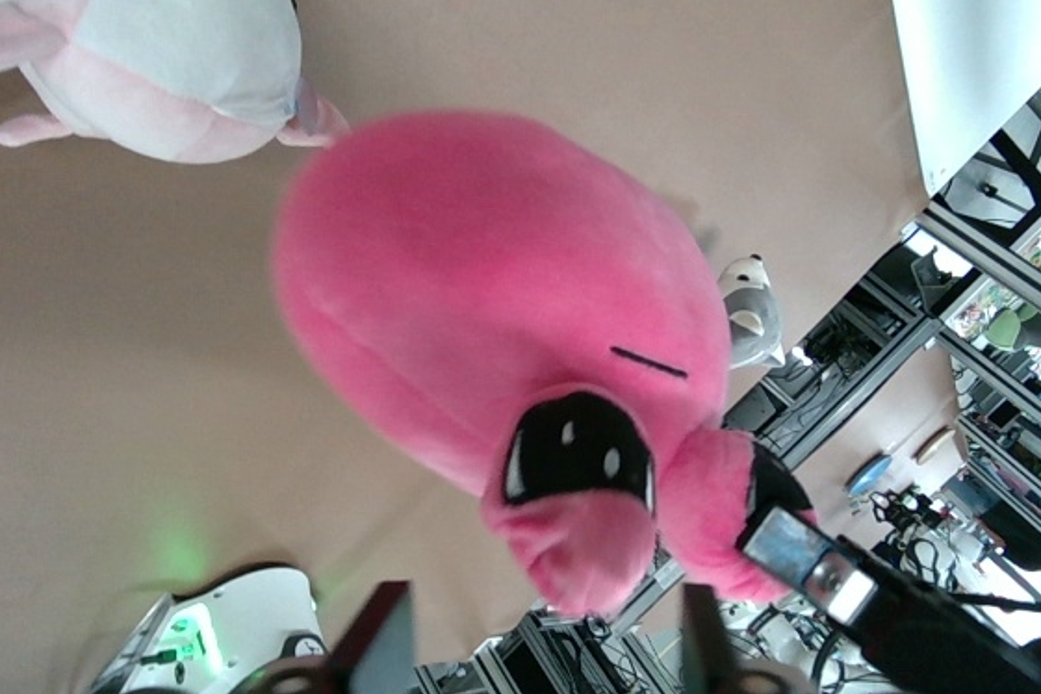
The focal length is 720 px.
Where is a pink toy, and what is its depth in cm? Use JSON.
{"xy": [492, 290], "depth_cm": 30.1}
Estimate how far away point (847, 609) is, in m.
0.36
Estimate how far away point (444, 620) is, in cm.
121.8
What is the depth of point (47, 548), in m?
0.61
